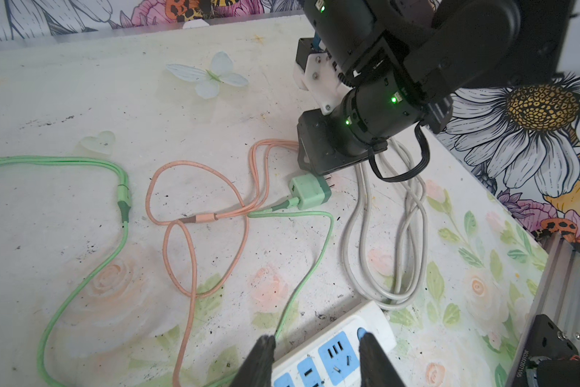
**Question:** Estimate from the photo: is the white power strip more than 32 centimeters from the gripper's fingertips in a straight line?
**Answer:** nope

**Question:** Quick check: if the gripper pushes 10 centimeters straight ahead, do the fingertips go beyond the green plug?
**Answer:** nope

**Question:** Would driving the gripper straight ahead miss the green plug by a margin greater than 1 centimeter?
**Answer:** yep

